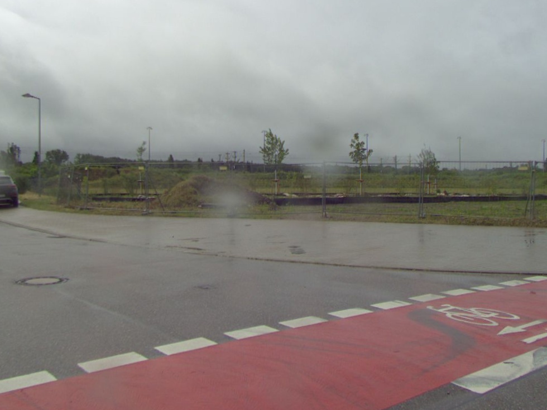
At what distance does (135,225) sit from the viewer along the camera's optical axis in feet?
60.0

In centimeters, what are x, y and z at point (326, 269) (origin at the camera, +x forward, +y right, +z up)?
(942, 88, -103)

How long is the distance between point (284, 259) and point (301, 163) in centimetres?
993

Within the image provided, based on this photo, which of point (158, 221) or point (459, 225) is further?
point (158, 221)

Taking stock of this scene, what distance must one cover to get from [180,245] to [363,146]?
38236 mm

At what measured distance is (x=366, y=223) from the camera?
18034 mm

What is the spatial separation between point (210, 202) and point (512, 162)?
41.2ft

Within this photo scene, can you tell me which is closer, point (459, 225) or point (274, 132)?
point (459, 225)

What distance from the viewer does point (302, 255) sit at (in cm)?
1114

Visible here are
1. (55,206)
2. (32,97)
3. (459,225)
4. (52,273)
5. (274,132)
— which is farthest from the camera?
(274,132)

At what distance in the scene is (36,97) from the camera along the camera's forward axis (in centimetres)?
3950

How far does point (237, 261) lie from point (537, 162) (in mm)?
12451

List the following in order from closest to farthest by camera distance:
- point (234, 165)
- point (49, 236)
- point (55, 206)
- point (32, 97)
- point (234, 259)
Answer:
point (234, 259), point (49, 236), point (234, 165), point (55, 206), point (32, 97)

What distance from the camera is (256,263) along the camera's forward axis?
10039 mm

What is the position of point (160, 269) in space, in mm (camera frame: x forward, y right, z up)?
(9109, -1876, -1020)

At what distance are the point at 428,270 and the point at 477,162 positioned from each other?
1081 centimetres

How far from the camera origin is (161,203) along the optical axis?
27.1 m

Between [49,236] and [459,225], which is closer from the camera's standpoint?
[49,236]

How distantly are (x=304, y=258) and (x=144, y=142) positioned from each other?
150ft

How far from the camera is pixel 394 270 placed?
31.0 ft

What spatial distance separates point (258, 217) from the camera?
20239 mm

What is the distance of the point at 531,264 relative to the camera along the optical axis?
10.00 m

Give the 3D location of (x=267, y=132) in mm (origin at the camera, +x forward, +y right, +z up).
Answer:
(51419, -606, 6519)
